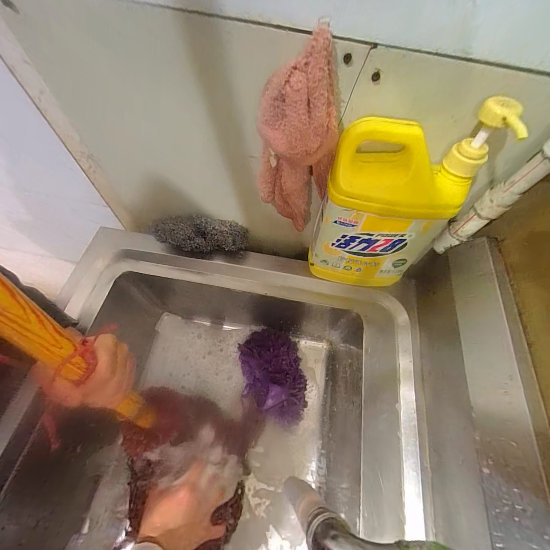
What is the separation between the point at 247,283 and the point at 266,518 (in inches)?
16.69

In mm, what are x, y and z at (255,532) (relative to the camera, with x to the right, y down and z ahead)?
(-34, 451, 452)

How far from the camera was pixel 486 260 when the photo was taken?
0.985 ft

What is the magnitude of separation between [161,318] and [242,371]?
22.5 cm

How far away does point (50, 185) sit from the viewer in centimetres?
46.9

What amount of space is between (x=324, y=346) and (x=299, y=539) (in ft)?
1.09

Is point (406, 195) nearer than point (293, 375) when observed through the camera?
Yes

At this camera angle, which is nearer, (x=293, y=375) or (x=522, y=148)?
(x=522, y=148)

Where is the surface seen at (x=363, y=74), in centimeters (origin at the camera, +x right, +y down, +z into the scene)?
(7.6, -17.2, 22.3)

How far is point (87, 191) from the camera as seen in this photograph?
0.47 metres

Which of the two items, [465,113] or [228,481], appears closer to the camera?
[465,113]

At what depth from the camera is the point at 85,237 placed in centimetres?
64.0

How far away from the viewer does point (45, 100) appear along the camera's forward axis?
326 millimetres

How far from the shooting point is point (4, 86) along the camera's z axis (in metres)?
0.32

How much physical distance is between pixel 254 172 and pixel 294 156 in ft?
0.33

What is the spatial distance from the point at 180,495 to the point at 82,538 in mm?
220

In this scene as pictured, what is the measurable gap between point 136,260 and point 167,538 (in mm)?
411

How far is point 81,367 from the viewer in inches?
10.02

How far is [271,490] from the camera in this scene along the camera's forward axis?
47.7cm

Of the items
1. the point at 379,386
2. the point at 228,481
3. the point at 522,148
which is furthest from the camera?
the point at 228,481

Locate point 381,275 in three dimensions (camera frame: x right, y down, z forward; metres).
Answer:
(0.152, 0.000, 0.369)

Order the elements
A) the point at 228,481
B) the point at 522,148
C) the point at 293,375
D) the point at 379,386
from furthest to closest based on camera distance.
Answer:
the point at 293,375
the point at 228,481
the point at 379,386
the point at 522,148

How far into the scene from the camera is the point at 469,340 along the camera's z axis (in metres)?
0.30
